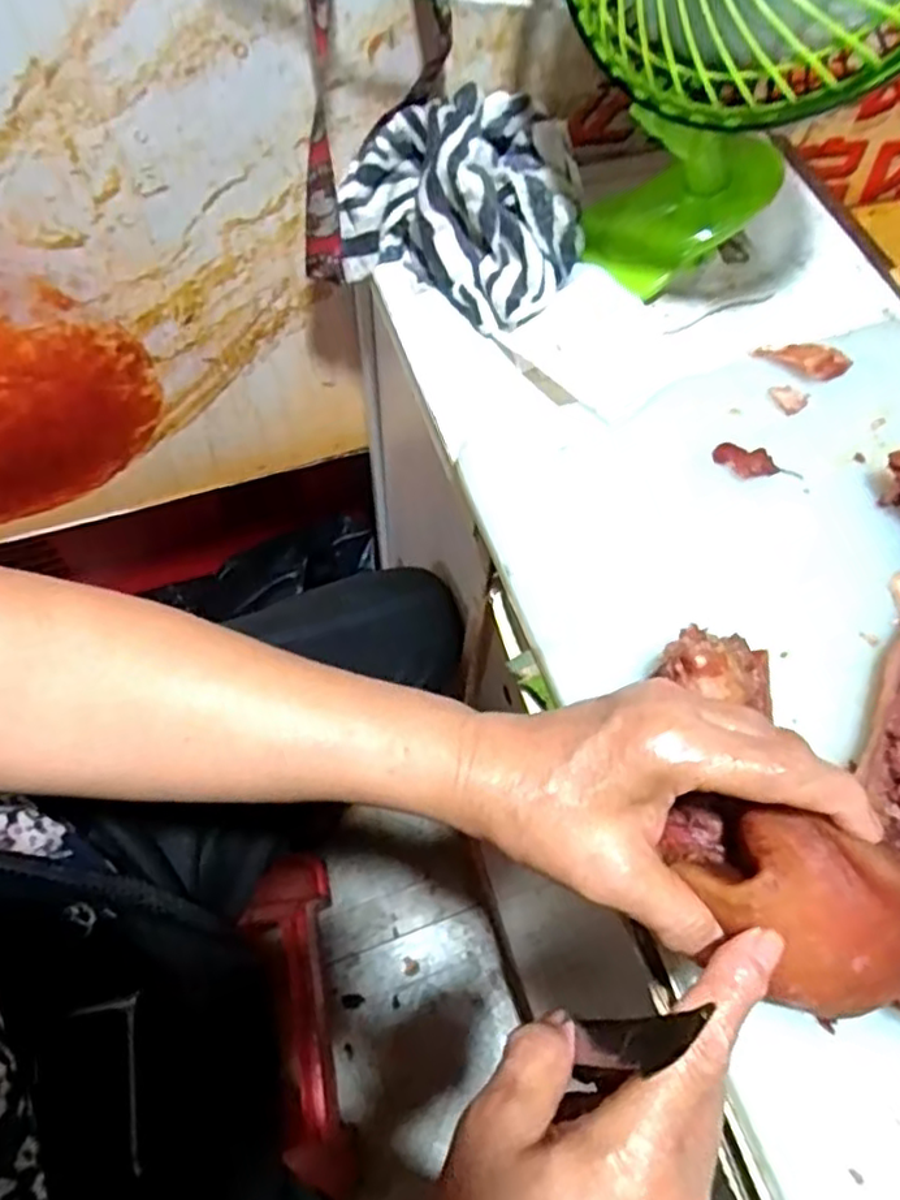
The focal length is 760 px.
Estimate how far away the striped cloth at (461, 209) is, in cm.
49.8
